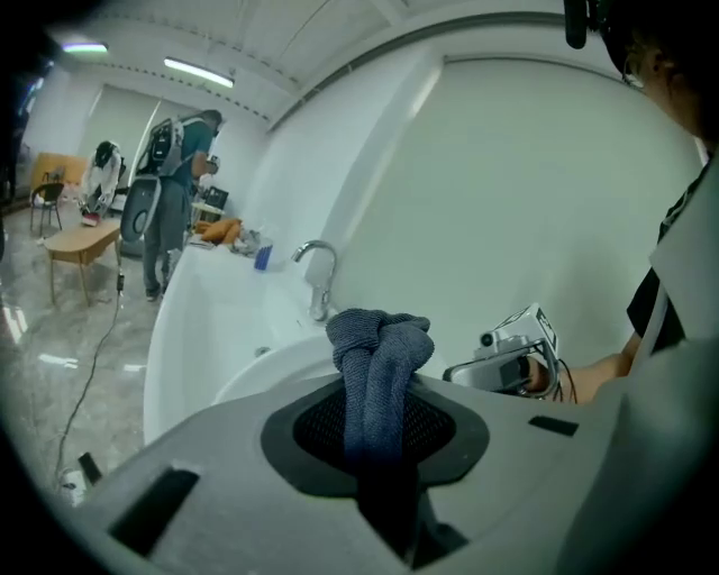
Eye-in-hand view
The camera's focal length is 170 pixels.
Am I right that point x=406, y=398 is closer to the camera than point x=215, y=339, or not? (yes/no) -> Yes
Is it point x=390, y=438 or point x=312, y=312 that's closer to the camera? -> Point x=390, y=438
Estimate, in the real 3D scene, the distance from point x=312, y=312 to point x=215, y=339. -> 33.0 cm
